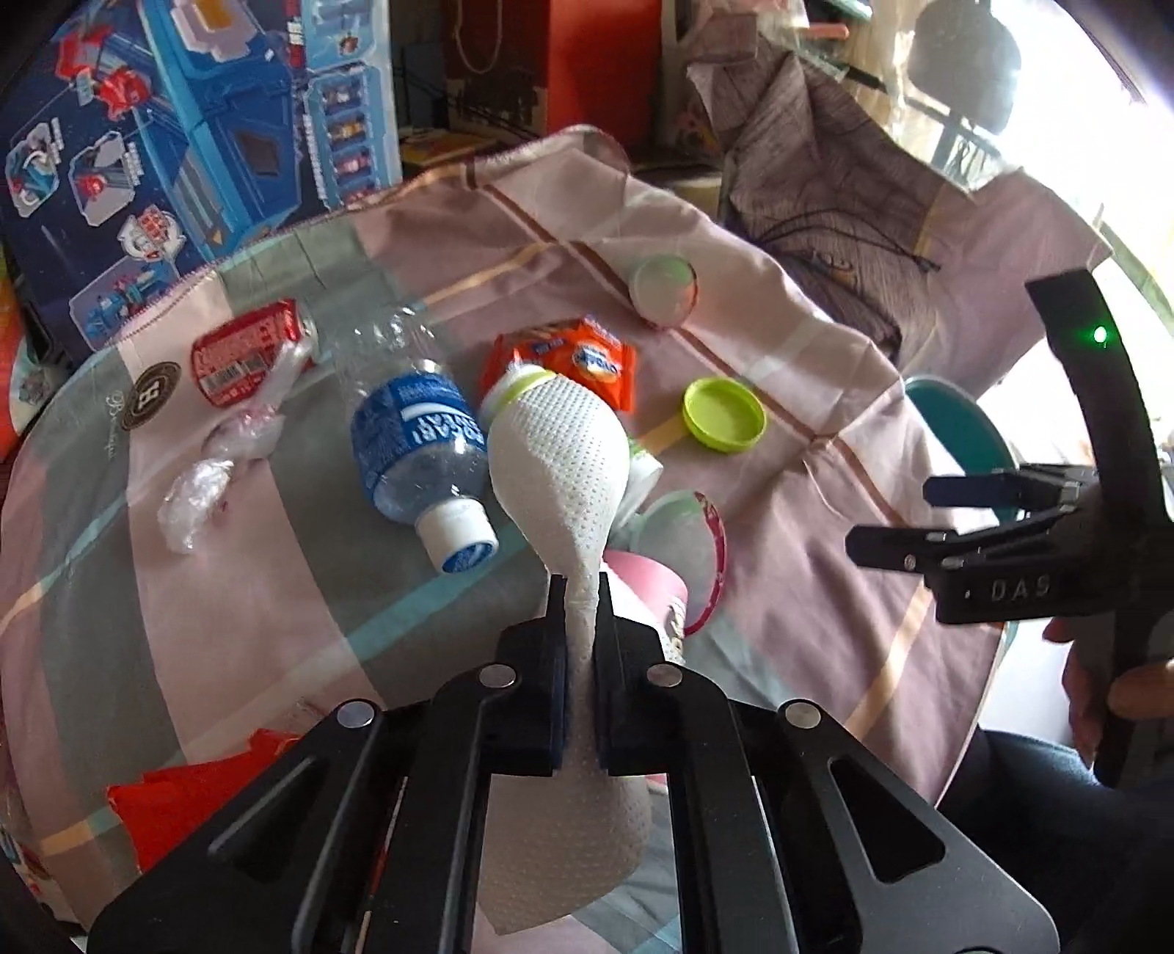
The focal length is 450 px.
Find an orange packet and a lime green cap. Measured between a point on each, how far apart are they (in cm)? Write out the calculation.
Orange packet: pixel (580, 349), depth ≈ 26.0 cm
Lime green cap: pixel (723, 412), depth ≈ 28.6 cm
Gap in the image plane ≈ 10.1 cm
Depth gap = 28.6 − 26.0 = 2.6 cm
Distance = √(gap in the image plane² + depth gap²) = √(10.1² + 2.6²) = 10.4 cm
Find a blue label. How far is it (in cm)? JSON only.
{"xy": [413, 412], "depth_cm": 19.2}
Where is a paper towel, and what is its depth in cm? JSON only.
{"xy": [569, 836], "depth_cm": 7.6}
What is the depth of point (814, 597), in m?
0.22
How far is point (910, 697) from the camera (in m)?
0.18
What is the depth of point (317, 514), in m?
0.23
